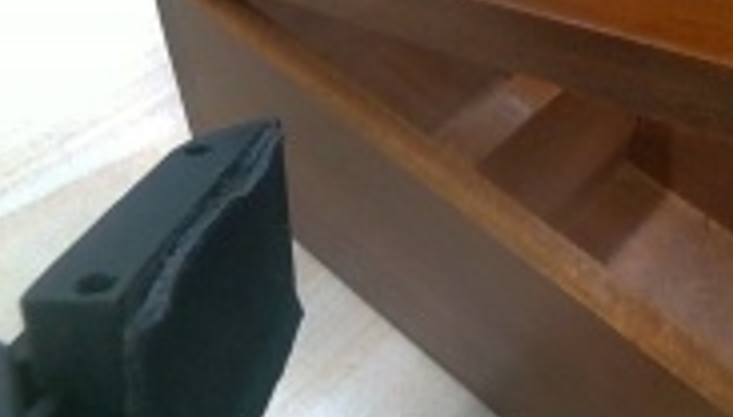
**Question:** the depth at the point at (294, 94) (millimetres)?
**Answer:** 141 millimetres

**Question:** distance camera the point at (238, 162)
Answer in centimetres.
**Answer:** 8.8 centimetres

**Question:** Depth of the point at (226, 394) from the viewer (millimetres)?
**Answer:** 83 millimetres

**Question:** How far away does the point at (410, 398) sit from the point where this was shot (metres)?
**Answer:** 0.162 metres

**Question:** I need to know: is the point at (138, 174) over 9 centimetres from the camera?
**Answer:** yes

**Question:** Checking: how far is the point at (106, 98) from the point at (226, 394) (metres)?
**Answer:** 0.138 metres

